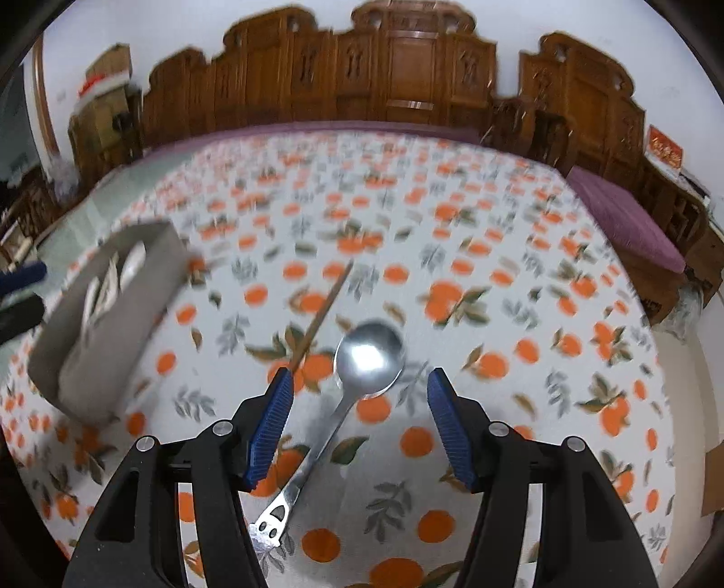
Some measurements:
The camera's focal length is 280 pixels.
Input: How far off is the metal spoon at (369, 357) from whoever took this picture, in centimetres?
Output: 16.5 centimetres.
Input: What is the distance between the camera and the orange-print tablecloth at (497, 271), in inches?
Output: 9.3 inches.
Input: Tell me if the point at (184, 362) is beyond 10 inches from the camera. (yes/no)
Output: No.
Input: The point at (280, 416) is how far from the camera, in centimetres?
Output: 9.6 centimetres.
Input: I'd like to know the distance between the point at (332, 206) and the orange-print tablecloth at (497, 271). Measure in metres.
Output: 0.195 metres.
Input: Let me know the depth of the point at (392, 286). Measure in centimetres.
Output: 22.5 centimetres.
